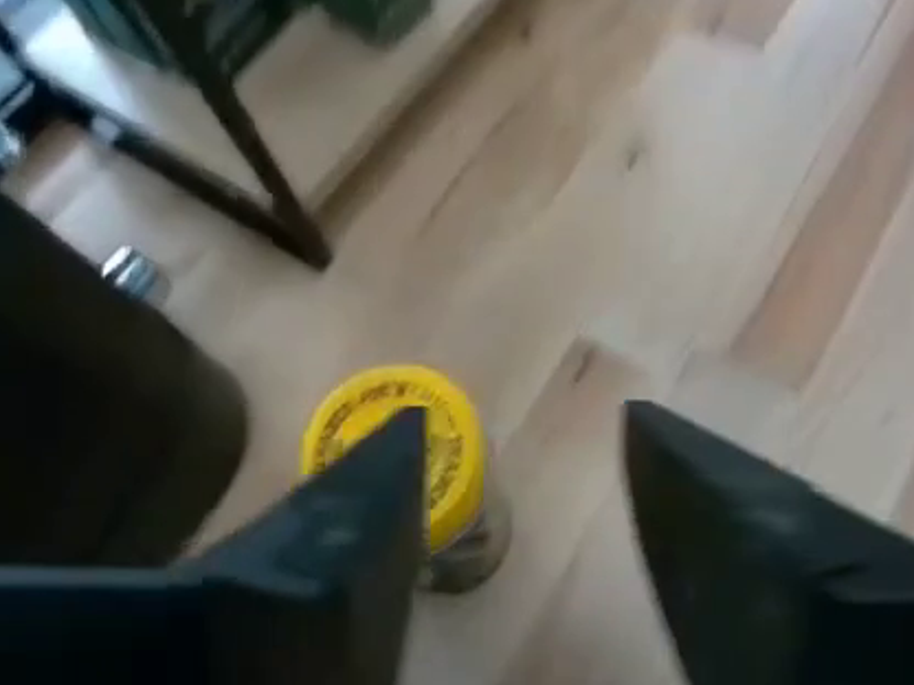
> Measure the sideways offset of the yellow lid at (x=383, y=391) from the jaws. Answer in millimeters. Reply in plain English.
Taken left-right from the claw, the yellow lid at (x=383, y=391) is located 29 millimeters left.
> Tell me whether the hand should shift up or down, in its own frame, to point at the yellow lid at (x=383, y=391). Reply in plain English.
To aim directly at the yellow lid at (x=383, y=391), the end effector must shift, in its own frame, down.
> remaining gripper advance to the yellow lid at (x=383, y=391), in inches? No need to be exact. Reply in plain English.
Projected onto the approach axis, the distance from the fingertips to the yellow lid at (x=383, y=391) comes to 3 inches.
